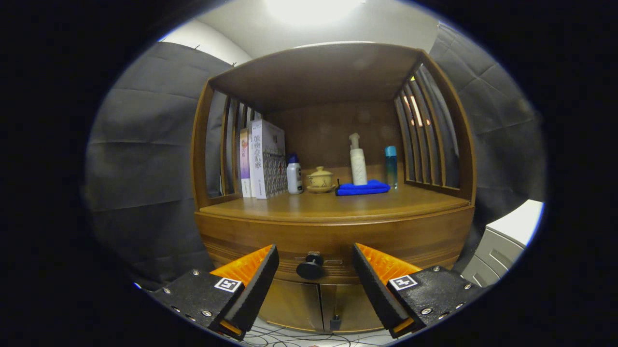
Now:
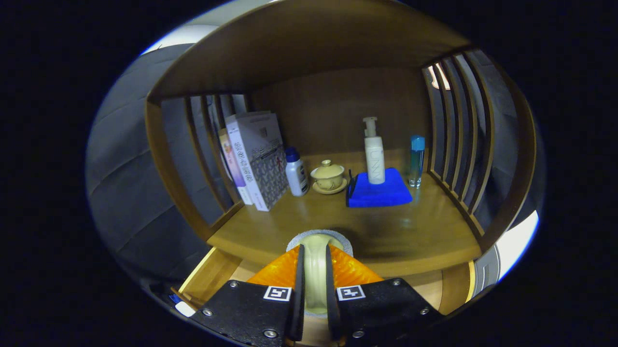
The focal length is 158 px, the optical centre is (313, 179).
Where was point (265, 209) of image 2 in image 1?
[264, 196]
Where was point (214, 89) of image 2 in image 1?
[245, 100]
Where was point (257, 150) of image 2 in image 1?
[269, 148]
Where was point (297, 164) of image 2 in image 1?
[297, 165]
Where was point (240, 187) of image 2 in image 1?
[244, 179]
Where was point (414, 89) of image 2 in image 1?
[389, 118]
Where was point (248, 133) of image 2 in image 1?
[266, 132]
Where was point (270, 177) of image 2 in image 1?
[272, 173]
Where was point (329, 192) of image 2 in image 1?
[320, 189]
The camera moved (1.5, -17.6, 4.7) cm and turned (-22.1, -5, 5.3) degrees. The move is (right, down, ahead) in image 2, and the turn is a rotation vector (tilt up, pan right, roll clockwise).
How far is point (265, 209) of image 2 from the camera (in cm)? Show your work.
Same point in image 1: (264, 196)
Lens distortion: small
With the camera's turn undone = (264, 196) rotated by (22.1, 5, -5.3) degrees = (277, 138)
Parallax in y = 138 - 209 = -71 px
Pixels from centre = 138 - 179 = -41 px
Depth = (focal length × move down - pixels from centre × move ahead) / parallax = (158 × (-17.6) - (-41) × 4.7) / (-71) = (-2780.8 - (-192.7)) / (-71) = -2588.1 / (-71) = 36.5 cm
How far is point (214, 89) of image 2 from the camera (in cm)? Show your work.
Same point in image 1: (245, 100)
Lens distortion: too large to triangulate
Estimated depth ≈ 27.2 cm
